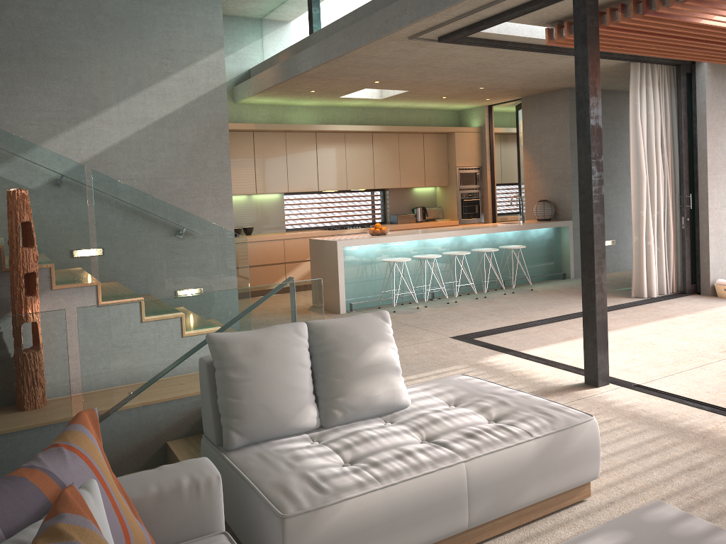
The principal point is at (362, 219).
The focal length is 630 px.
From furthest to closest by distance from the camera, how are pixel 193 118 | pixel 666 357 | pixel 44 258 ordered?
pixel 193 118 > pixel 666 357 > pixel 44 258

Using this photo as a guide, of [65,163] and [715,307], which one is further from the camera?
[715,307]

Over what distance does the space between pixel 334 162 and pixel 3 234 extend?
5968mm

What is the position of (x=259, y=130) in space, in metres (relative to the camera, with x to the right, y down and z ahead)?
(-1.55, -1.34, 9.44)

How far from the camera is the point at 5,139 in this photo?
4.72m

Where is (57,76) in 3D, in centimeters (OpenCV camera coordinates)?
(-297, -139, 608)

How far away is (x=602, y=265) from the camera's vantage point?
4501 millimetres

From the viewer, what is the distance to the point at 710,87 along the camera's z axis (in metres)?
7.80

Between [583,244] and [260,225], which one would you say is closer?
[583,244]

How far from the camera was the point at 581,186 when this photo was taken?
4517 millimetres

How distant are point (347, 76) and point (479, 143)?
418 cm

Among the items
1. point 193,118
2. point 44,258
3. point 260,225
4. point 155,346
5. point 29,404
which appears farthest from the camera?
point 260,225

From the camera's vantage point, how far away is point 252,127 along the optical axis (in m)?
9.22

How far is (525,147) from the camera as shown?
412 inches

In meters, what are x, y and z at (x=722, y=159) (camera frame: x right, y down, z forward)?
(4.56, -0.77, 7.96)

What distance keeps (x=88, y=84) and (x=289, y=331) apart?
4.48 meters

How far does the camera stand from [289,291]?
142 inches

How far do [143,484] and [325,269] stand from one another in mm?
5994

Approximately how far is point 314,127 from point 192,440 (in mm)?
6906

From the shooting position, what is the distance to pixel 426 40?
20.1ft

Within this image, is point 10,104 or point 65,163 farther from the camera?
point 10,104

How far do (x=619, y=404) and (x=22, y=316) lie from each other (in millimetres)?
3591

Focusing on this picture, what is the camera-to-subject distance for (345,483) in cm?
231
